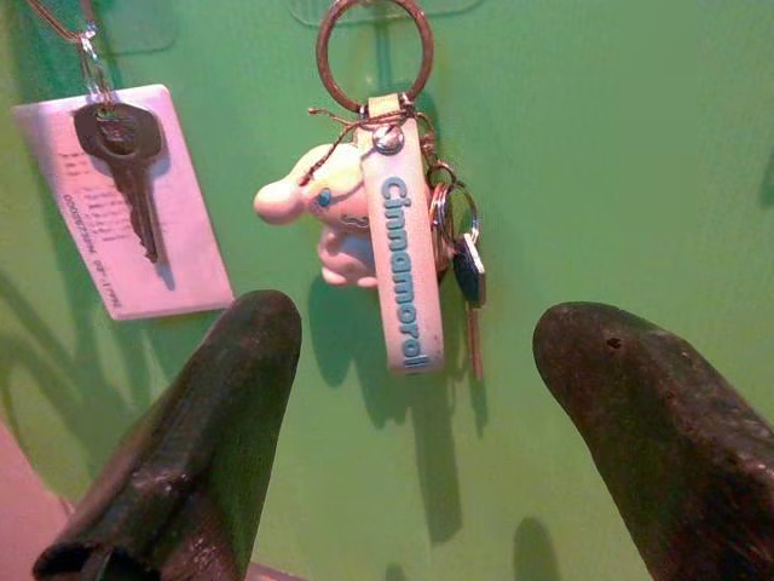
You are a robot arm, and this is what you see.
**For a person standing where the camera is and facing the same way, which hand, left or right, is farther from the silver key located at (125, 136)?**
right

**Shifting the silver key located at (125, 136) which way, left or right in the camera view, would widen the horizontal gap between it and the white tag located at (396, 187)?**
left

